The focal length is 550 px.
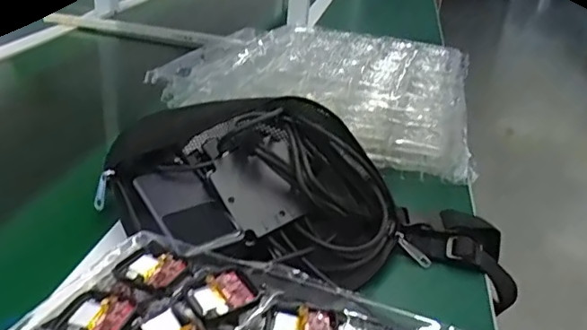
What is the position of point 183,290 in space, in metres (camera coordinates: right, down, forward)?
(-0.069, 0.079, 0.346)

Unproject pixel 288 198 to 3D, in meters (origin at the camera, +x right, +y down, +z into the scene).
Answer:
(-0.004, 0.028, 0.459)

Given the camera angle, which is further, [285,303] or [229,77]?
[229,77]

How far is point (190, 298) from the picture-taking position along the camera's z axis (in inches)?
13.46

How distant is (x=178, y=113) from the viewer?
56.5 centimetres

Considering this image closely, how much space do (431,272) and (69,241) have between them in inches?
25.21

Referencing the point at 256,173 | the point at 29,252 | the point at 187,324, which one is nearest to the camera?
the point at 187,324

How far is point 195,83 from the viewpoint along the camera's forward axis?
0.673m

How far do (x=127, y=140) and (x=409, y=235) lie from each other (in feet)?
0.967

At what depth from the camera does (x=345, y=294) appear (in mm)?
353

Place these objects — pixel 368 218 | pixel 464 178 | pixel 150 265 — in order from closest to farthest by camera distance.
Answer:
pixel 150 265
pixel 368 218
pixel 464 178

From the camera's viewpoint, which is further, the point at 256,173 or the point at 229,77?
the point at 229,77

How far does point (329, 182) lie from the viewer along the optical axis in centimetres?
55.7

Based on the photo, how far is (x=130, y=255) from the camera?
374mm

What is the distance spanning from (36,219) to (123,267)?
61.0 centimetres

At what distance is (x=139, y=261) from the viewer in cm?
37.1

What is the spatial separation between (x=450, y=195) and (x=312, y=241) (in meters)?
0.240

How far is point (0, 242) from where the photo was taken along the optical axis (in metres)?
0.865

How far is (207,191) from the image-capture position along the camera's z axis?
467 millimetres

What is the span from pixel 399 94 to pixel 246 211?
262 millimetres

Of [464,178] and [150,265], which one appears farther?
[464,178]

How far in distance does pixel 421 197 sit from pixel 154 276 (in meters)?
0.367

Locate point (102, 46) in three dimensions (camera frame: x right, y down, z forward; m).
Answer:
(-0.449, -0.280, 1.293)
